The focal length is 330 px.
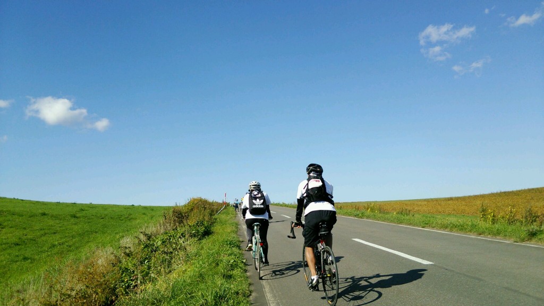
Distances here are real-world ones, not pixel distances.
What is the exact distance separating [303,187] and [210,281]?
2.63 m

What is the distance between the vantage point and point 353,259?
27.9 feet

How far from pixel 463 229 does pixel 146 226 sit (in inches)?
761

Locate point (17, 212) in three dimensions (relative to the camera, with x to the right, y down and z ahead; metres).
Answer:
(-23.67, 5.50, 31.06)

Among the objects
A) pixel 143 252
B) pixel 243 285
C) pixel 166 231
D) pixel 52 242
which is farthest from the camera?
pixel 52 242

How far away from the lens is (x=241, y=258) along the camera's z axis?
911 cm

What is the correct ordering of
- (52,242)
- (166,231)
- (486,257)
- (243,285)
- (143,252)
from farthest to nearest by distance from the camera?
(52,242)
(166,231)
(143,252)
(486,257)
(243,285)

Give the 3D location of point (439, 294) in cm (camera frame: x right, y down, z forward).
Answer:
(255, 216, 509)

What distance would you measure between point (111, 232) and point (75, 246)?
4835mm

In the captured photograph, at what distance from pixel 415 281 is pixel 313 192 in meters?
2.65

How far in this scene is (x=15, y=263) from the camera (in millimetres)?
18031

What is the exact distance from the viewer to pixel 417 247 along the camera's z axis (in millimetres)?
9805

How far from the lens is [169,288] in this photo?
240 inches

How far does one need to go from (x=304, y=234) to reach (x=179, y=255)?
7.68 metres

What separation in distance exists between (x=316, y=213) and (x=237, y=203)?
38622 millimetres

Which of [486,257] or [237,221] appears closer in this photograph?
[486,257]

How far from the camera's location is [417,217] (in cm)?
2222

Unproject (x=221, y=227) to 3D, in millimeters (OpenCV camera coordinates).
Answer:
(-2770, 4075, 18250)

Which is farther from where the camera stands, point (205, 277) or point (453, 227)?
point (453, 227)

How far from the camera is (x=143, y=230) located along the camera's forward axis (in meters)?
19.5

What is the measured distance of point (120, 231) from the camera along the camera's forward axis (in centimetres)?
2670

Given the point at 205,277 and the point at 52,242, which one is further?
the point at 52,242

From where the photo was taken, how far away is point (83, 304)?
7.86 metres
